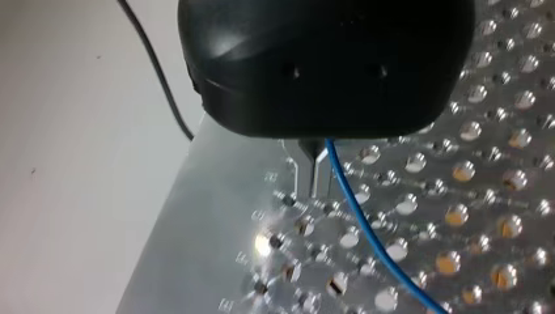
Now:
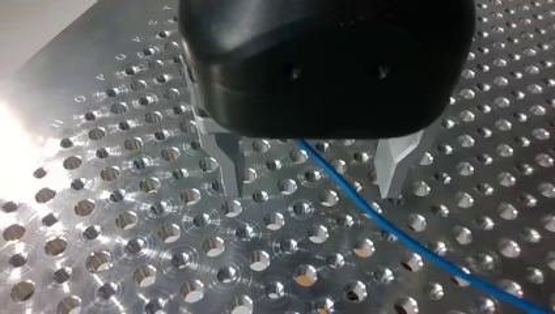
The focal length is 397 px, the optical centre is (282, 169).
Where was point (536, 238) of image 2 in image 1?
out of view
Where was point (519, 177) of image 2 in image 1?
out of view
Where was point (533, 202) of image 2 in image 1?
out of view
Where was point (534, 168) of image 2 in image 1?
out of view
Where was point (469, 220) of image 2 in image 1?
out of view
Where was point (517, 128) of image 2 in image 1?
out of view
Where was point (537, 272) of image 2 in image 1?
out of view
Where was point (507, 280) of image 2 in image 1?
out of view
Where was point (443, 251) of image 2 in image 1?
out of view
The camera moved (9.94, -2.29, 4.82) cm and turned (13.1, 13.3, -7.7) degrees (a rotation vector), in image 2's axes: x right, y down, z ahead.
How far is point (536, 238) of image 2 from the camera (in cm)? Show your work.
In image 1: out of view, so can't triangulate
Estimated depth ≈ 17.8 cm
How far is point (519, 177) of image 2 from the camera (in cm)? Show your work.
In image 1: out of view, so can't triangulate
Estimated depth ≈ 19.9 cm
